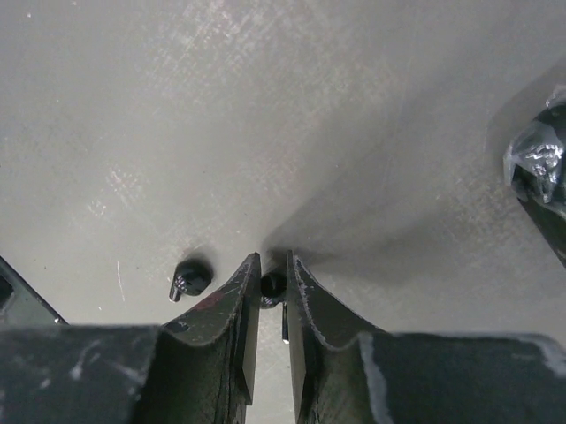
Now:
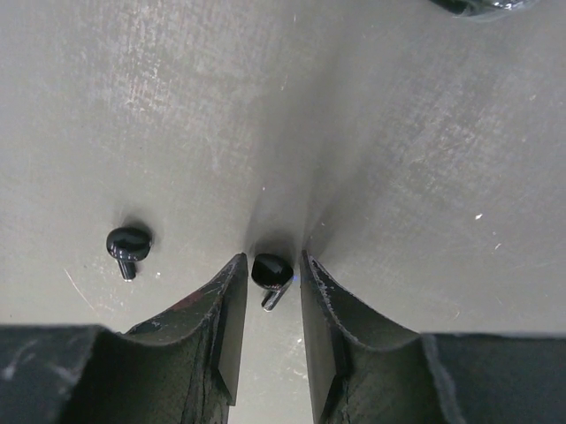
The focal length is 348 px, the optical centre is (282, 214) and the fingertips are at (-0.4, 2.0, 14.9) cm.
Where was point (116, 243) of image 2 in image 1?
[183, 276]
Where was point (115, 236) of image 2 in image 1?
[183, 270]
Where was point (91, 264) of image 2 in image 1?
[144, 269]
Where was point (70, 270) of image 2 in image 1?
[122, 264]
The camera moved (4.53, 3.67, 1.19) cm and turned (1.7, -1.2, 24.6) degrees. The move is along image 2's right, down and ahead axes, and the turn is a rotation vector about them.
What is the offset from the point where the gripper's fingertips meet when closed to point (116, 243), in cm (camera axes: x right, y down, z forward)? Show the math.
In image 1: (183, 276)
Lens distortion: small
Without the rotation = (183, 276) rotated by (-1.7, 1.2, -24.6) degrees = (227, 320)
Disparity in x = 227 - 116 = 111 px
Pixels from centre = 227 - 282 = -55 px
Depth = (focal length * move right - pixels from centre * move ahead) / disparity = (348 * 4.53 - (-55) * 1.19) / 111 = (1576.44 - (-65.45)) / 111 = 1641.89 / 111 = 14.8 cm
Right of the camera = (x - centre x) * depth / focal length = (116 - 282) * 14.8 / 348 = -7.1 cm
Down from the camera = (y - centre y) * depth / focal length = (243 - 214) * 14.8 / 348 = 1.2 cm
From the fingertips = (right, down, depth) - fingertips = (-7.1, 1.2, 14.8) - (-0.4, 2.0, 14.9) = (-6.7, -0.8, -0.1) cm
Between the fingers? no
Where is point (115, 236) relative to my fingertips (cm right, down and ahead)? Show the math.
In image 1: (183, 270)
Lens distortion: small
Without the rotation = (183, 270) rotated by (-1.7, 1.2, -24.6) degrees = (224, 315)
Disparity in x = 224 - 115 = 109 px
Pixels from centre = 224 - 282 = -58 px
Depth = (focal length * move right - pixels from centre * move ahead) / disparity = (348 * 4.53 - (-58) * 1.19) / 109 = (1576.44 - (-69.02)) / 109 = 1645.46 / 109 = 15.1 cm
Right of the camera = (x - centre x) * depth / focal length = (115 - 282) * 15.1 / 348 = -7.2 cm
Down from the camera = (y - centre y) * depth / focal length = (236 - 214) * 15.1 / 348 = 1.0 cm
From the fingertips = (right, down, depth) - fingertips = (-7.2, 1.0, 15.1) - (-0.4, 2.0, 14.9) = (-6.8, -1.0, 0.2) cm
Between the fingers? no
